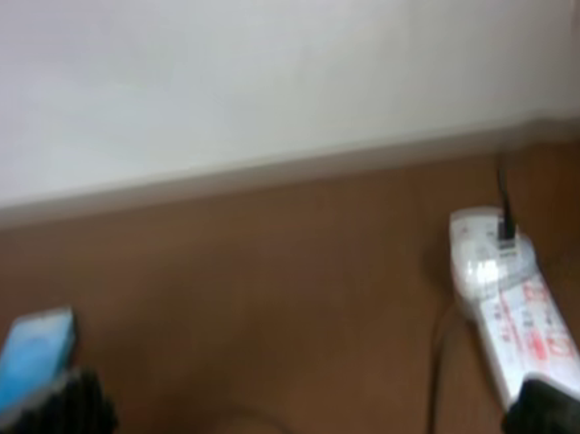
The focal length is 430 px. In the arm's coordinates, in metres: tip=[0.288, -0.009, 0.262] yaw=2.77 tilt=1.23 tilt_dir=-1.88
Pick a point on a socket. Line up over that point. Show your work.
Socket: at (497, 271)
Going straight down, the gripper lands: below the picture
Offset right in the picture ~ 0.125 m
Offset up in the picture ~ 0.204 m
Picture right, in the arm's axes = (cos(yaw), sin(yaw)) = (cos(2.77), sin(2.77)) = (-0.932, 0.363)
Picture up, in the arm's axes = (-sin(yaw), cos(yaw)) = (-0.363, -0.932)
Move = offset right * picture right + offset up * picture up = 0.125 * (-0.932, 0.363) + 0.204 * (-0.363, -0.932) = (-0.191, -0.145) m
Target = tip + move = (0.288, -0.009) + (-0.191, -0.145) = (0.097, -0.154) m
Length of the move = sqrt((-0.191)**2 + (-0.145)**2) = 0.240 m
Lined up to begin with (within 0.02 m)? 0.240 >= 0.02, so no
